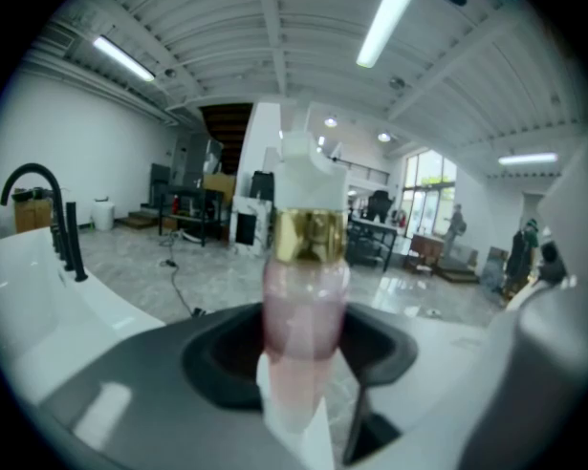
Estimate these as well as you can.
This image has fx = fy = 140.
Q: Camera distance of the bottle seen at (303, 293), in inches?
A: 2.6 in
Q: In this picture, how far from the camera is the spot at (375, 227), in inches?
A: 83.3 in
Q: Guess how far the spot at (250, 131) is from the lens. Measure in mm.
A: 2224 mm
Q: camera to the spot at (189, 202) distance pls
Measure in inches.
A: 88.0 in
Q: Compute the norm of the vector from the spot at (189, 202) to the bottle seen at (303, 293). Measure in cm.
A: 292.2 cm
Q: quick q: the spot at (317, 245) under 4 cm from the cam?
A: no
